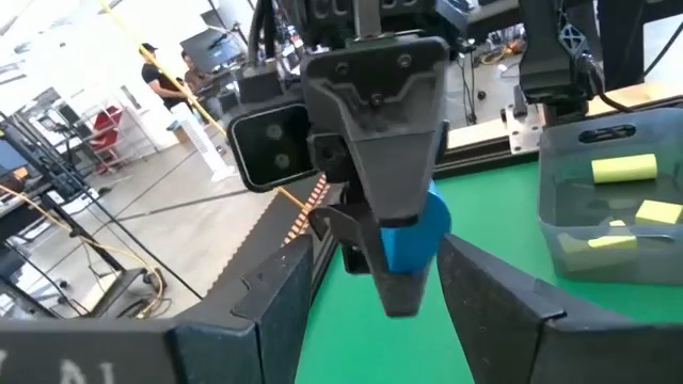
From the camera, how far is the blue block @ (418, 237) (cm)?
12.9 centimeters

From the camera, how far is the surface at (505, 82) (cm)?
275.8 centimeters

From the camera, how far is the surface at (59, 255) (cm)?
353.9 centimeters

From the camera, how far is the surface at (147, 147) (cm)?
528.7 centimeters

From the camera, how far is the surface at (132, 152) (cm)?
521.4 centimeters

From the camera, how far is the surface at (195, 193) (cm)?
383.8 centimeters

